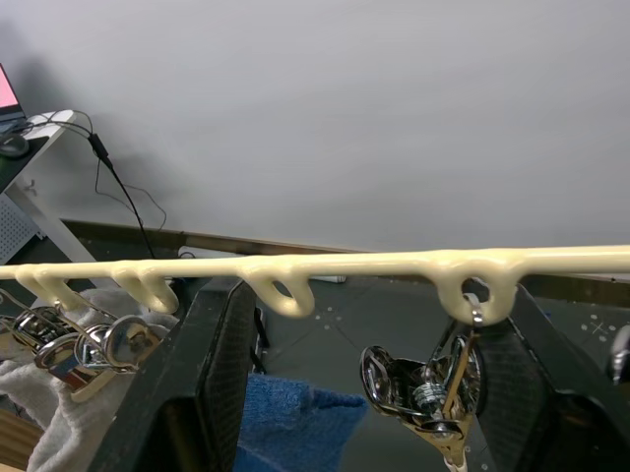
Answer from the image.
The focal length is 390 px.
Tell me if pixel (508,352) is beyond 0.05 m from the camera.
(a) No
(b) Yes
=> (b) Yes
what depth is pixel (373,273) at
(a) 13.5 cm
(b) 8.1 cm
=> (b) 8.1 cm
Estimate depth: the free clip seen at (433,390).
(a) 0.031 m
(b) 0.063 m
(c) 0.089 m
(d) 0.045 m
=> (c) 0.089 m
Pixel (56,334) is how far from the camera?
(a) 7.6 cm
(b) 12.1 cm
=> (b) 12.1 cm
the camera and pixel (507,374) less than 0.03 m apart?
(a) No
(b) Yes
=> (a) No
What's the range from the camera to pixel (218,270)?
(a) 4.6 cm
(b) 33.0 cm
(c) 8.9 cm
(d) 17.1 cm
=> (c) 8.9 cm
